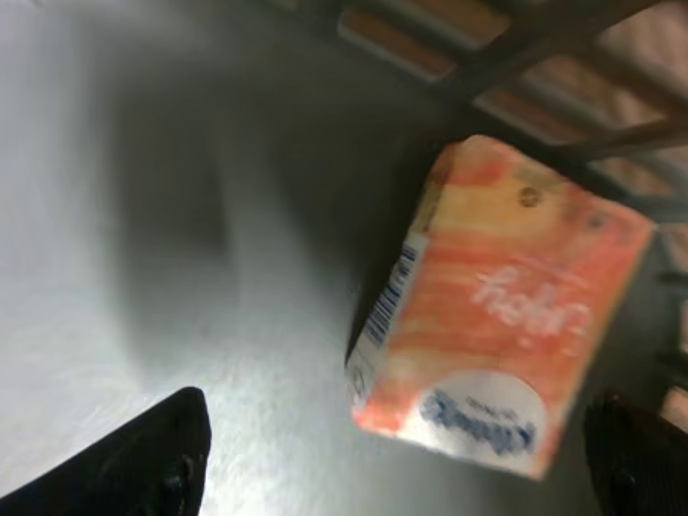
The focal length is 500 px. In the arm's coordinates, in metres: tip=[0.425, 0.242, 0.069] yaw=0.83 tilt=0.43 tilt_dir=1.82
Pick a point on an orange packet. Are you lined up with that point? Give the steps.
Orange packet: pixel (521, 254)
Spot straight below the gripper: (369, 381)
Error right in the image ≈ 0.032 m
Error up in the image ≈ 0.030 m
Image right, in the arm's axes = (cos(yaw), sin(yaw)) = (cos(0.83), sin(0.83)) = (0.675, 0.738)
Image up, in the arm's axes = (-sin(yaw), cos(yaw)) = (-0.738, 0.675)
Move = error right × image right + error up × image up = 0.032 × (0.675, 0.738) + 0.030 × (-0.738, 0.675) = (-0.001, 0.044) m
Goal = tip + move = (0.425, 0.242) + (-0.001, 0.044) = (0.424, 0.286) m
Length of the move = √((-0.001)² + 0.044²) = 0.044 m
Lined up (within 0.02 m)? 0.044 ≥ 0.02, so no
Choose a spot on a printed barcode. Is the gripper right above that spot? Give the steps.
Printed barcode: pixel (381, 315)
Spot straight below the gripper: (369, 381)
Error right in the image ≈ 0.003 m
Error up in the image ≈ 0.014 m
Image right, in the arm's axes = (cos(yaw), sin(yaw)) = (cos(0.83), sin(0.83)) = (0.675, 0.738)
Image up, in the arm's axes = (-sin(yaw), cos(yaw)) = (-0.738, 0.675)
Move = error right × image right + error up × image up = 0.003 × (0.675, 0.738) + 0.014 × (-0.738, 0.675) = (-0.008, 0.012) m
Goal = tip + move = (0.425, 0.242) + (-0.008, 0.012) = (0.417, 0.254) m
Length of the move = √((-0.008)² + 0.012²) = 0.014 m
Lined up (within 0.02 m)? 0.014 < 0.02, so yes
